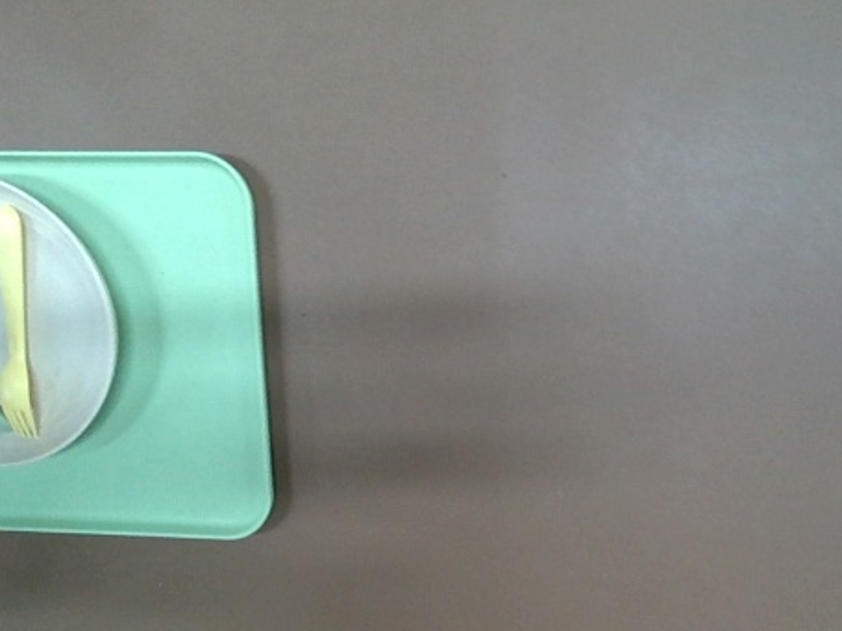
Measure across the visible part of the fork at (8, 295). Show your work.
Actual size ≈ 15.8 cm
Endpoints: (2, 204), (19, 433)
Apparent size = √((19 - 2)² + (433 - 204)²) = 230 px
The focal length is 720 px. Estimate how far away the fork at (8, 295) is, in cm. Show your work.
Distance = focal length × actual size / apparent size = 720 × 15.8 / 230 = 49.5 cm
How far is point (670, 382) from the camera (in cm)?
47.8
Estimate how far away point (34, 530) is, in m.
0.528
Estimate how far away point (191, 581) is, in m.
0.539
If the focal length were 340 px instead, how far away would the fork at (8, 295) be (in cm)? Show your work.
Distance = focal length × actual size / apparent size = 340 × 15.8 / 230 = 23.4 cm
